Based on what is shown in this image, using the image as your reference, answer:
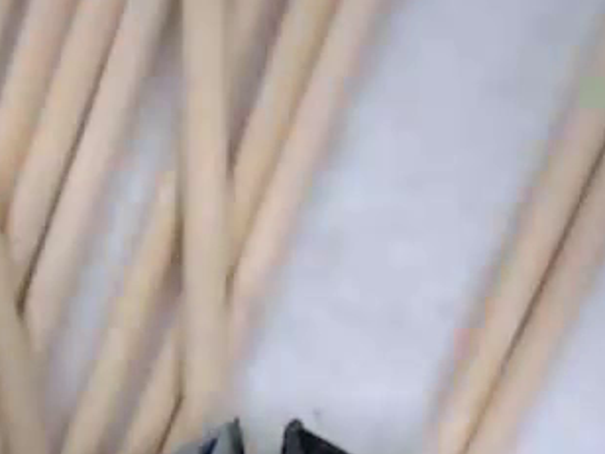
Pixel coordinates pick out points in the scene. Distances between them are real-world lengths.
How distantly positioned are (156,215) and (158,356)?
22mm

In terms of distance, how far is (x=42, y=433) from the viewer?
0.139m

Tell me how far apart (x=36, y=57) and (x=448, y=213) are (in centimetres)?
6.2

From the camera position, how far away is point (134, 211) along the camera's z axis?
0.131 m

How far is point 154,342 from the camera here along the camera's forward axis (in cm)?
13.5

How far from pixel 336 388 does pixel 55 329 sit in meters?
0.044

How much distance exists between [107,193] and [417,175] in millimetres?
45

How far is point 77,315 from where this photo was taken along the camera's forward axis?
0.444 ft

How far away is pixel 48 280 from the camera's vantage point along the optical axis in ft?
0.435

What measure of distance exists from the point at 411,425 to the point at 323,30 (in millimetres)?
59

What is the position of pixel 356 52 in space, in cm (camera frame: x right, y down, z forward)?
(0.7, -2.4, 12.2)

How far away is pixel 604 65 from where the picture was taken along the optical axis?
12.0cm

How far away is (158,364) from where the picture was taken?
0.444ft

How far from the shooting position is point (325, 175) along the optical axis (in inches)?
5.04

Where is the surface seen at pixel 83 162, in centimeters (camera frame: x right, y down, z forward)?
(-3.1, -0.9, 12.8)

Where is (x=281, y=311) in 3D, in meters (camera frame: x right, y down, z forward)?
(-0.003, 0.013, 0.132)

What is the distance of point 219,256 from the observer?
0.426 feet
